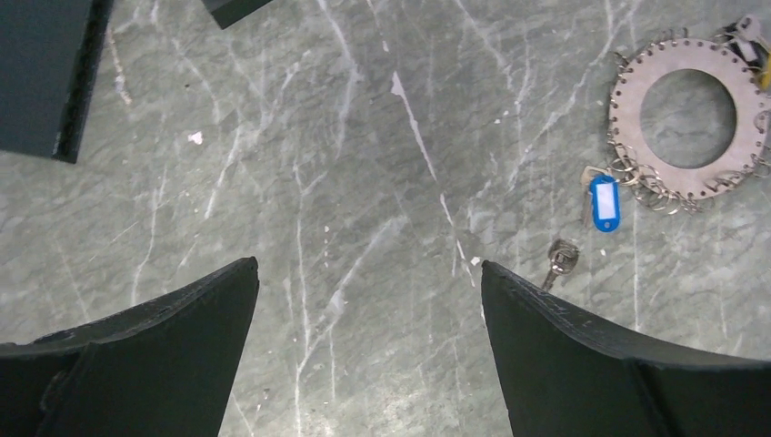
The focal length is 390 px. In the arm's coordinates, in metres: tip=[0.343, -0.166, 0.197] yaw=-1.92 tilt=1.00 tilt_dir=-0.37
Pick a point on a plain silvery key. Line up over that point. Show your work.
Plain silvery key: pixel (563, 250)
Spot straight below the gripper: (369, 266)
Gap right in the image ~ 0.165 m
Gap up in the image ~ 0.015 m
Image right, in the arm's axes = (cos(yaw), sin(yaw)) = (cos(-1.92), sin(-1.92)) = (-0.342, -0.940)
Image up, in the arm's axes = (-sin(yaw), cos(yaw)) = (0.940, -0.342)
Move = gap right * image right + gap up * image up = 0.165 * (-0.342, -0.940) + 0.015 * (0.940, -0.342) = (-0.042, -0.160) m
Goal = tip + move = (0.343, -0.166) + (-0.042, -0.160) = (0.301, -0.326) m
Distance to move = sqrt((-0.042)**2 + (-0.160)**2) = 0.165 m
Already lined up (within 0.02 m)? 0.165 >= 0.02, so no
